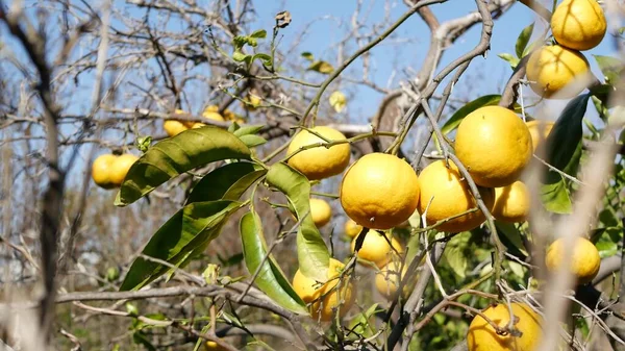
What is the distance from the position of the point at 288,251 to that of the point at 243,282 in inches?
164

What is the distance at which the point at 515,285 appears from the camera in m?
1.76

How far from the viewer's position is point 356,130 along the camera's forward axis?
5.56ft

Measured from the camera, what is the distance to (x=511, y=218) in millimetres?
857

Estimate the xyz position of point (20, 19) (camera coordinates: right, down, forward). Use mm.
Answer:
(-142, -76, 324)

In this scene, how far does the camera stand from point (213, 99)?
7.08 feet

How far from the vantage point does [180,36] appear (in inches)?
82.8

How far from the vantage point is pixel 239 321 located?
918 mm

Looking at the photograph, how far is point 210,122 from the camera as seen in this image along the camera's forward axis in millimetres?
1582

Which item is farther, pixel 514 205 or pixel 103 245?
pixel 103 245

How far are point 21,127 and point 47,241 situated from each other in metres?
1.65

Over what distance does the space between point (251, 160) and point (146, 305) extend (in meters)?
2.56

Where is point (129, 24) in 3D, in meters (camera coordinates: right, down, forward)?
(-0.61, -0.51, 2.24)

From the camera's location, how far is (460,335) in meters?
2.35

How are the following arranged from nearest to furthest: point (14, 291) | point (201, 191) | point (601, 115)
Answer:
point (14, 291) → point (201, 191) → point (601, 115)

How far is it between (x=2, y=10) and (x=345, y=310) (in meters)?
0.70

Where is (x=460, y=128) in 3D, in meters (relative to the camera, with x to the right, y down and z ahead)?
(0.16, -0.05, 0.71)

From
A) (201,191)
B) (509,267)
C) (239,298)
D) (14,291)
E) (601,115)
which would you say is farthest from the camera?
(509,267)

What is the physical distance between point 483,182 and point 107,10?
0.42m

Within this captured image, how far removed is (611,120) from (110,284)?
128 cm

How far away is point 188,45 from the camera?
217 centimetres

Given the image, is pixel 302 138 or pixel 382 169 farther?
pixel 302 138

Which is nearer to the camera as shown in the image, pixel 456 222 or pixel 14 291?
pixel 14 291
